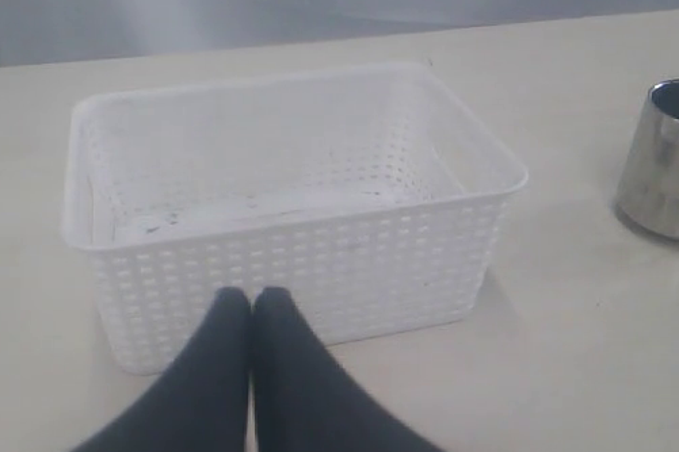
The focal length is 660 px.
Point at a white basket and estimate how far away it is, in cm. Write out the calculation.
Pixel: (300, 264)
Edges: (65, 241), (517, 191)
Span in the image = sqrt((517 - 65)^2 + (241 - 191)^2) = 455 px
Real span ≈ 20.0 cm
Distance = focal length * real span / span in the image = 660 * 20.0 / 455 = 29.0 cm
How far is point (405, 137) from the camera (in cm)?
43.6
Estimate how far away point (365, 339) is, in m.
0.351
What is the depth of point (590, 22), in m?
0.704
